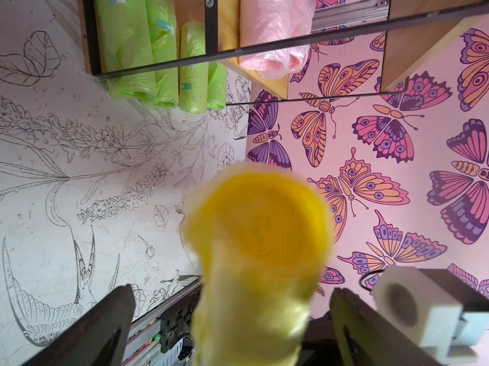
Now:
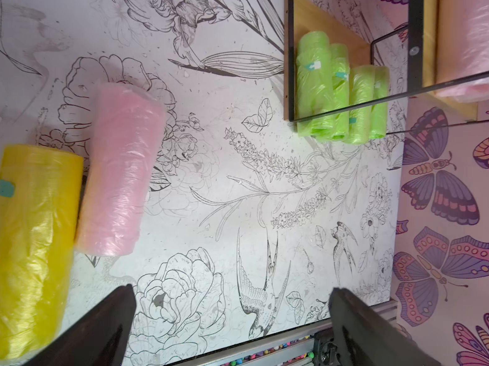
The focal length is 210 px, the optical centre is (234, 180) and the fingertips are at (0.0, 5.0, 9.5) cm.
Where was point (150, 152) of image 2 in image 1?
out of view
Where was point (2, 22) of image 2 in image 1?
out of view
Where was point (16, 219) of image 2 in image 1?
out of view
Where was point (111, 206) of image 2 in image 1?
out of view
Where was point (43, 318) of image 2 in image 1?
out of view
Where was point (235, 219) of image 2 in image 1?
out of view
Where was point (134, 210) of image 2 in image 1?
out of view
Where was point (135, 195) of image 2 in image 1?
out of view
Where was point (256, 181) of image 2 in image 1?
[37, 163]
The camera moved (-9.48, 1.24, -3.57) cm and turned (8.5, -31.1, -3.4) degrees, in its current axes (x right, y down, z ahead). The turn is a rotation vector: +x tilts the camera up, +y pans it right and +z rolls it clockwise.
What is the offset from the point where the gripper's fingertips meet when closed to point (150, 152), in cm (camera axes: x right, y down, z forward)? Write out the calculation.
Match in image 1: out of view, so can't triangulate
Depth by eye ≈ 19.7 cm
Right of the camera = (x − centre x) × depth / focal length = (150 − 234) × 19.7 / 210 = -7.9 cm
Down from the camera = (y − centre y) × depth / focal length = (152 − 180) × 19.7 / 210 = -2.6 cm
Offset = (right, down, depth) − fingertips = (-7.9, -2.6, 19.7) − (0.0, 5.0, 9.5) = (-7.9, -7.6, 10.2) cm
If I closed now, would that point be between the fingertips? no
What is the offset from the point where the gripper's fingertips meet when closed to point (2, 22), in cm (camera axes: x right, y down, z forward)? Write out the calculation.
Match in image 1: out of view, so can't triangulate
Depth by eye ≈ 16.8 cm
Right of the camera ≈ -18.6 cm
Down from the camera ≈ -12.0 cm
Offset = (right, down, depth) − fingertips = (-18.6, -12.0, 16.8) − (0.0, 5.0, 9.5) = (-18.6, -17.0, 7.3) cm
If I closed now, would that point be between the fingertips? no
